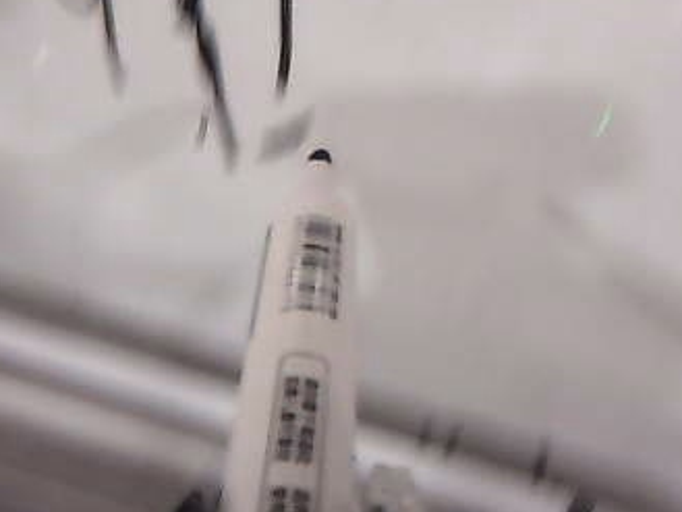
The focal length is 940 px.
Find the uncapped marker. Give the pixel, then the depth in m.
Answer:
[301, 359], 0.121 m

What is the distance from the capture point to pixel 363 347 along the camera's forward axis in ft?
0.960

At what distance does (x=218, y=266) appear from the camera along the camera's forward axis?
0.289 m

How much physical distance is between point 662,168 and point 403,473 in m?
0.138

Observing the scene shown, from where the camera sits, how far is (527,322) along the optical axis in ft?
0.878

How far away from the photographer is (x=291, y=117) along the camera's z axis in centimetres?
24.8

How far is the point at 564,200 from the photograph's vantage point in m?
0.239

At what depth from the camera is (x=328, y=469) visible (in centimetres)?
10.8

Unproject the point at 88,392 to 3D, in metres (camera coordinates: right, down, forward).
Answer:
(-0.086, 0.046, 0.330)

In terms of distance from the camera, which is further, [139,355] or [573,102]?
[139,355]

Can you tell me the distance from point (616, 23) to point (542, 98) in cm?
2.6

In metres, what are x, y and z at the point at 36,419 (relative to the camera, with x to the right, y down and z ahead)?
(-0.103, 0.055, 0.328)

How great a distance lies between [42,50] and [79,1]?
0.022 metres

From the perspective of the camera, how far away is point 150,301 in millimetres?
307

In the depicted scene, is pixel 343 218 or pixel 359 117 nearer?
pixel 343 218

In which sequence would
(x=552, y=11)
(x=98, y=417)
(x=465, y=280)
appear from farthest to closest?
(x=98, y=417) > (x=465, y=280) > (x=552, y=11)

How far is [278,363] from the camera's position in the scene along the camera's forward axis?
0.396ft

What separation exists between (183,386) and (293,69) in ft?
0.420
